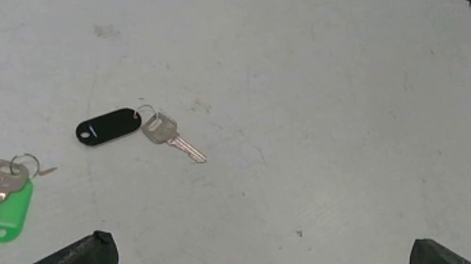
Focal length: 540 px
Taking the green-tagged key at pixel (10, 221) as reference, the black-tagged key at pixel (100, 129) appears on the right side in the photo.
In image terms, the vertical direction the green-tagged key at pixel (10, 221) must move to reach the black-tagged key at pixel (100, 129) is up.
